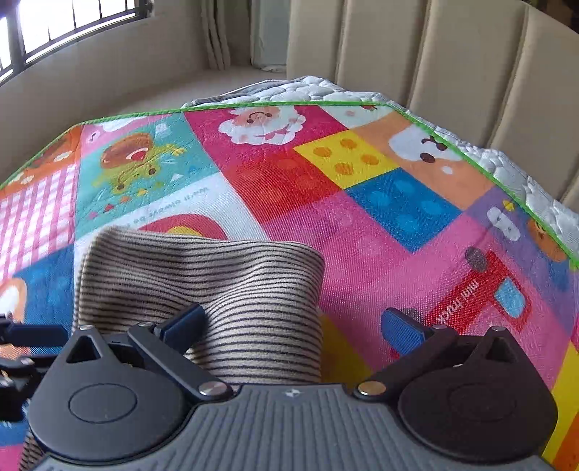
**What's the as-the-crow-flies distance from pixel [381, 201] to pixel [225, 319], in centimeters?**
It comes to 20.5 centimeters.

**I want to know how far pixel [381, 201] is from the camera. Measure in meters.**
Its depth is about 0.265 meters.

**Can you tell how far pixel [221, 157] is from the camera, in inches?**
12.4 inches from the camera.

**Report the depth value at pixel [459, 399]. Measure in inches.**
1.8 inches.

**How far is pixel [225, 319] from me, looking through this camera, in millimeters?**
About 120 millimeters from the camera.

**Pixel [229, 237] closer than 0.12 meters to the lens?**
no

